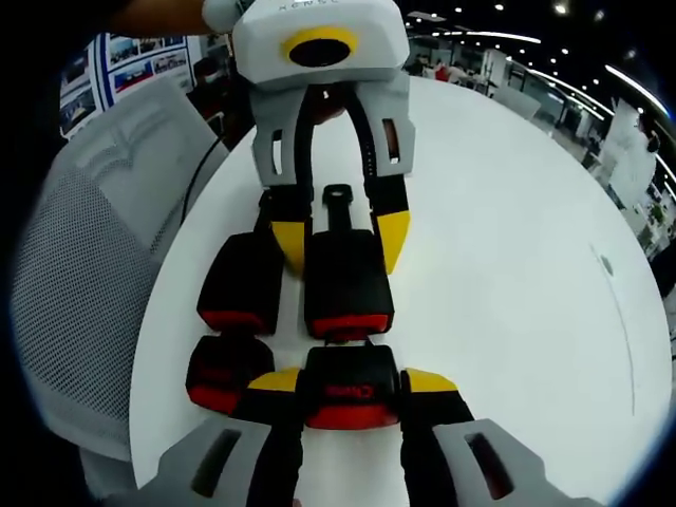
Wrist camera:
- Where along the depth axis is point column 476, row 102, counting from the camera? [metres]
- Depth: 0.700 m.
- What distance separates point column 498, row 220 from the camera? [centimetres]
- Roughly 21.6 cm from the viewpoint.
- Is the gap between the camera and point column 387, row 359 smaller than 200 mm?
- yep
